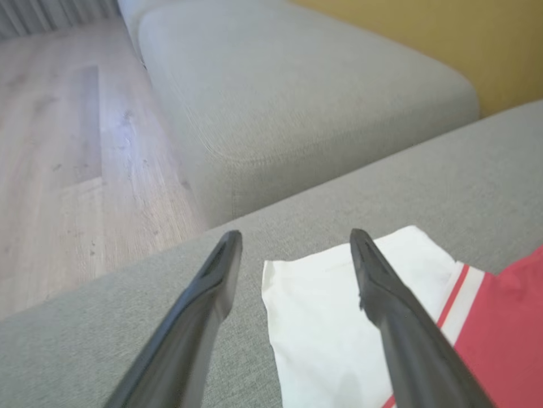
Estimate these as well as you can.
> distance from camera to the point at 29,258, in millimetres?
737 millimetres from the camera.
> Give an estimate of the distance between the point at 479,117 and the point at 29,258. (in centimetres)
It's about 114.1 centimetres.
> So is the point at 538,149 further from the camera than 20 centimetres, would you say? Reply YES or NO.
YES.
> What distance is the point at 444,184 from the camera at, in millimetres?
It's about 269 millimetres away.
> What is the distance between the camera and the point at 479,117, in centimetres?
The point at 479,117 sits about 56.7 centimetres away.
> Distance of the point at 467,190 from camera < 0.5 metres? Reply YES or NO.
YES.
